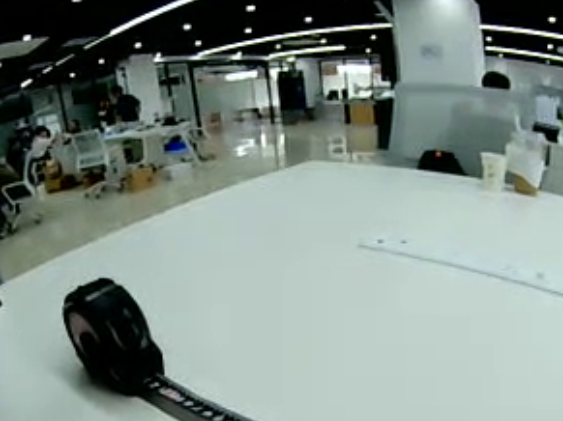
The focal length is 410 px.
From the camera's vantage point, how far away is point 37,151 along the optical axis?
14.729ft

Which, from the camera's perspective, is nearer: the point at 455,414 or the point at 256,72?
the point at 455,414

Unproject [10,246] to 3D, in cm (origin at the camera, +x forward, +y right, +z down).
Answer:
(305.4, -237.0, 19.9)

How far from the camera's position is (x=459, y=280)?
459 mm

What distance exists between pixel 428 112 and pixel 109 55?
5.20 meters

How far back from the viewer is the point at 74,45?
15.683 feet

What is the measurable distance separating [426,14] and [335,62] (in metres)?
1.47

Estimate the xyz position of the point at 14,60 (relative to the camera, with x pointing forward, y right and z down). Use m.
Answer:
(4.463, -3.417, -2.283)

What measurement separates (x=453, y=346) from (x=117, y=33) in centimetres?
577.2

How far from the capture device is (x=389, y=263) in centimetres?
51.4

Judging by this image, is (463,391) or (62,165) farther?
(62,165)

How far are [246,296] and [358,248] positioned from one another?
0.20 m

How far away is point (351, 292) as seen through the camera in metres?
0.44

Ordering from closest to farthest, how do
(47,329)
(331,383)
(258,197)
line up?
(331,383)
(47,329)
(258,197)

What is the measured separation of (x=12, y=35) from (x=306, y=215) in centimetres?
497.5

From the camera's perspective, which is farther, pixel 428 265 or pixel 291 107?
pixel 291 107

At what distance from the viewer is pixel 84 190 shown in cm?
453.8

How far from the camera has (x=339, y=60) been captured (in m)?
5.49

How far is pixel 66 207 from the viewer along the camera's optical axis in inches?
156.79

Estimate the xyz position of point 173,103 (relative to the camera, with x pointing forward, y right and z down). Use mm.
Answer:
(5376, -1418, -1522)

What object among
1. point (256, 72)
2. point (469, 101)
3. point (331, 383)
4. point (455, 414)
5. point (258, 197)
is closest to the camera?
point (455, 414)

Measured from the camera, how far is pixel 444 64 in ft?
15.73

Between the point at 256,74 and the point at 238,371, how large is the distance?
546.8cm
